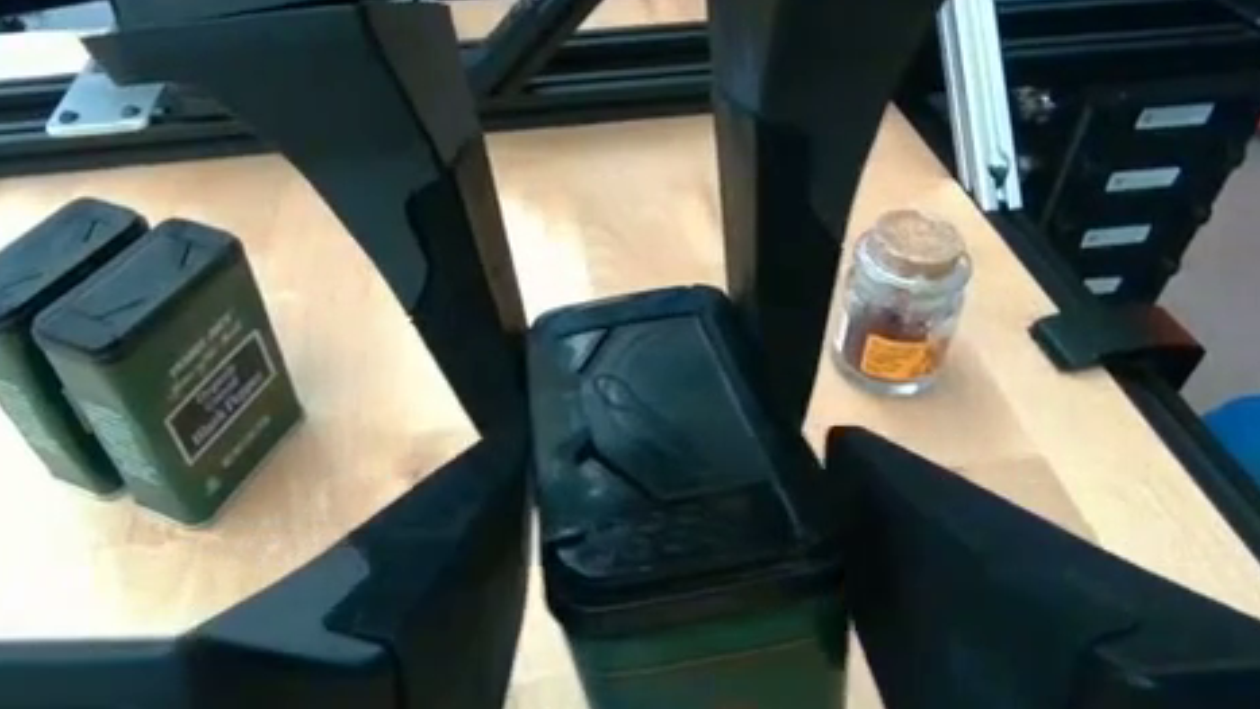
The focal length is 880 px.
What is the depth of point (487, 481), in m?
0.09
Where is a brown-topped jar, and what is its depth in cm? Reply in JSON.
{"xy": [905, 305], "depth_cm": 29.5}
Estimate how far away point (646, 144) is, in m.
0.45
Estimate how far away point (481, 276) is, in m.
0.11
